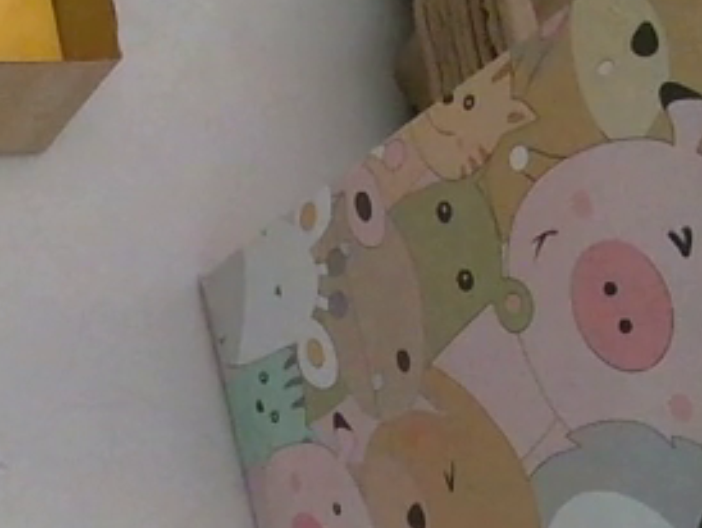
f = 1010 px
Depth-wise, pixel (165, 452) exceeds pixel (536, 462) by 8.0 cm.
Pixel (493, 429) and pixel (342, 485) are 6.0 cm apart.
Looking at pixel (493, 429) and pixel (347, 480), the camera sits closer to pixel (493, 429).
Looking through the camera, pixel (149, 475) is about 30.5 cm away.
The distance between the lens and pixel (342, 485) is 28.3 cm.
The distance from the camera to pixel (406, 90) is 43.5 cm.
